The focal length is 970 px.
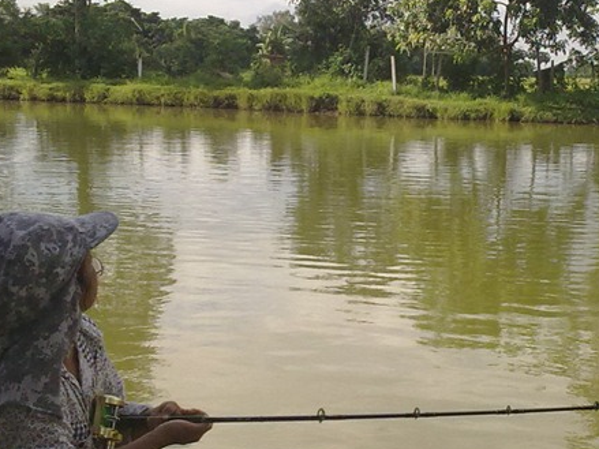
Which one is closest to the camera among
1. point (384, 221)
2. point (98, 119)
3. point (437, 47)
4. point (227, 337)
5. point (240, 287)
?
point (227, 337)

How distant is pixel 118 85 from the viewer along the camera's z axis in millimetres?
39650

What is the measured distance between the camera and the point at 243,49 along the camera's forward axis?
45.3 metres

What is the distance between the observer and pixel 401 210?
11800 millimetres

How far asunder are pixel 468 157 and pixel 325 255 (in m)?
11.3

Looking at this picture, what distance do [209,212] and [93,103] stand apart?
28335mm

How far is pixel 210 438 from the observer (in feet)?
15.0

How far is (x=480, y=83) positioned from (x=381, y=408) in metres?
35.6

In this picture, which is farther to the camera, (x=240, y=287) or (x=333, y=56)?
(x=333, y=56)

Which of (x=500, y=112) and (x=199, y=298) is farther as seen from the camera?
(x=500, y=112)

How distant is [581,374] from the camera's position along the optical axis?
5.40m

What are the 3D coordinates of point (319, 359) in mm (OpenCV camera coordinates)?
(120, 799, 5743)

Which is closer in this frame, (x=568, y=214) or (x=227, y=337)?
(x=227, y=337)

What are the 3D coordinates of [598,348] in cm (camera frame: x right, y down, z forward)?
(187, 77, 590)

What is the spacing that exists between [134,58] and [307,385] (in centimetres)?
4003

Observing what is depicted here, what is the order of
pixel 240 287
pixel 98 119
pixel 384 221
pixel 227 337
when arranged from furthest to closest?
pixel 98 119, pixel 384 221, pixel 240 287, pixel 227 337

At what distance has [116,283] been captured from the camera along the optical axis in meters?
7.70

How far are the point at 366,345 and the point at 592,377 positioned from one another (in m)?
1.42

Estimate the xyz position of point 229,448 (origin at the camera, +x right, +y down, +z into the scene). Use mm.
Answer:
(-318, 1027, 4479)

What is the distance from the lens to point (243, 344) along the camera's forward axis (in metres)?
6.08

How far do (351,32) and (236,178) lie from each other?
31519 millimetres

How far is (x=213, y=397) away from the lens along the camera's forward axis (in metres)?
5.08

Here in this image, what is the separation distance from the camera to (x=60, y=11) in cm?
4598
